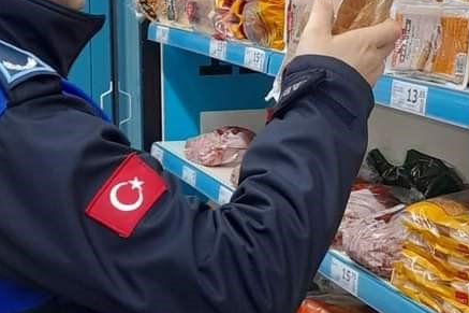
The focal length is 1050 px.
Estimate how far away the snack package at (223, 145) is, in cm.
293.9
